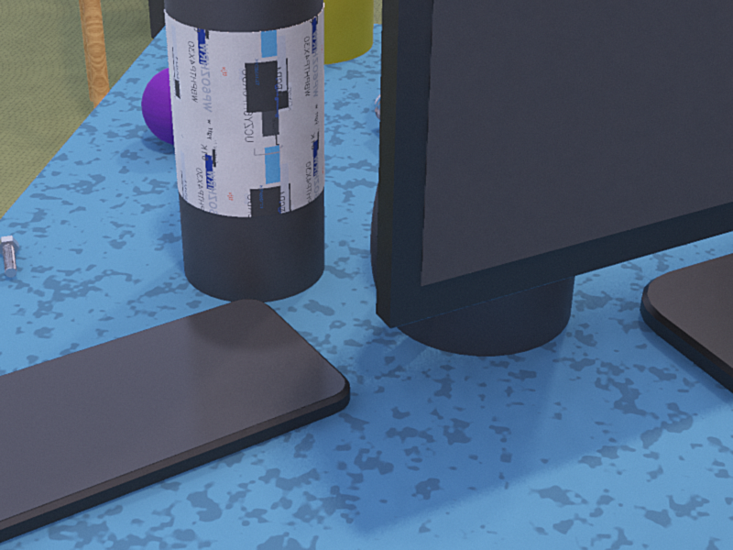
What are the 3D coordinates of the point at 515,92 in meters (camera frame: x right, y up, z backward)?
(0.037, 0.046, -0.310)

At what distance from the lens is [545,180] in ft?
1.08

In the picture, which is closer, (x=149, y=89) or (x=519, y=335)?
(x=519, y=335)

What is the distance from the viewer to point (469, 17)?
292 mm

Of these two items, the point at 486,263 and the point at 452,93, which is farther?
the point at 486,263

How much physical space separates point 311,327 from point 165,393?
0.245ft

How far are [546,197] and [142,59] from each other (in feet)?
1.47

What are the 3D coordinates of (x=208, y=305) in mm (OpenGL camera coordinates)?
(-64, -12, -499)

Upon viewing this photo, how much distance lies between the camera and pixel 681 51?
33.0 cm

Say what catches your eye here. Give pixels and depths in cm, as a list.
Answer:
- bolt (9, 255): 51.9 cm

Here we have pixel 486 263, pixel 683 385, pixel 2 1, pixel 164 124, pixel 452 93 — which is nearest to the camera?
pixel 452 93

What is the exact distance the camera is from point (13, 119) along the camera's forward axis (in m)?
2.36

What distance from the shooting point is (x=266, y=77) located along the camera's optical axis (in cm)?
45.2

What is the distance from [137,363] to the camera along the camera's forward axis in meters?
0.45

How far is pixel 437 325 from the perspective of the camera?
1.540ft

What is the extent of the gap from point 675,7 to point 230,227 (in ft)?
0.71

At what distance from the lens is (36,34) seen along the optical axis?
275.0 centimetres

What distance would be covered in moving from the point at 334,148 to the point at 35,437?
263 millimetres
